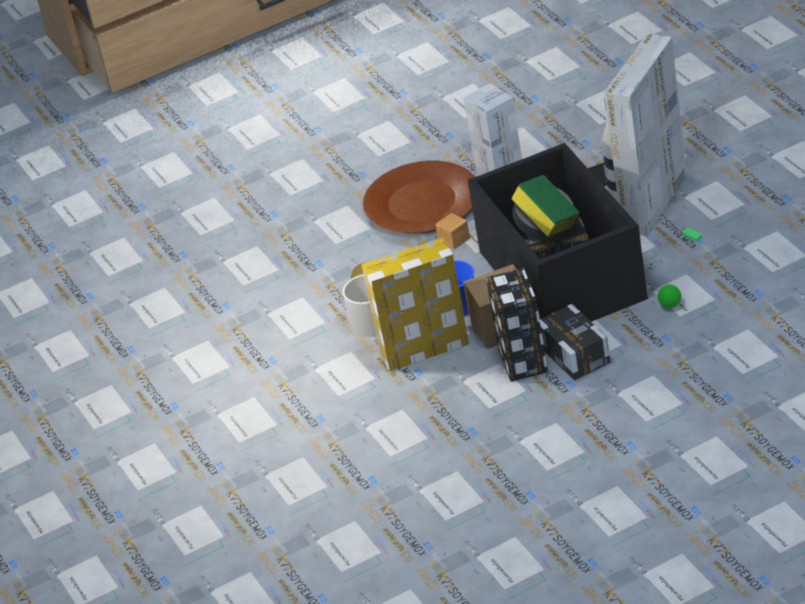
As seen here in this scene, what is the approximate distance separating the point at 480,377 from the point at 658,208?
1.740 feet

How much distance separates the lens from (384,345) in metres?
4.66

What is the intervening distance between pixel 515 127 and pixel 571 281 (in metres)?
0.47

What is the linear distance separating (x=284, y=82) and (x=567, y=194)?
32.37 inches

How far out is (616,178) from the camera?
190.07 inches

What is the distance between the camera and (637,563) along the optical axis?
13.888ft

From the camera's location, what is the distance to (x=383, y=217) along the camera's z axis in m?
5.04

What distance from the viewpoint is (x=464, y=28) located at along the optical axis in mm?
5523

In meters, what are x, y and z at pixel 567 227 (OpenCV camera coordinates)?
(0.298, -0.135, 4.759)

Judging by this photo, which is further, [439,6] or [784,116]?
[439,6]

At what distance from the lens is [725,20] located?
5.40 metres

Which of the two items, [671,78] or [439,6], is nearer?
[671,78]

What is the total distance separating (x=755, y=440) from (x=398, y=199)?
1.00 m

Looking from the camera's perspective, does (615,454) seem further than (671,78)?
No

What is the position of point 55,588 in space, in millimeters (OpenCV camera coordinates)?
(-581, 480, 4396)

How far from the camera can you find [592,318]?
471.5 cm

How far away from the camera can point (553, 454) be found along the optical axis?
446.2 cm

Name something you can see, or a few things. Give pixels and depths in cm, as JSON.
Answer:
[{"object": "cube", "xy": [453, 230], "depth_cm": 491.9}]
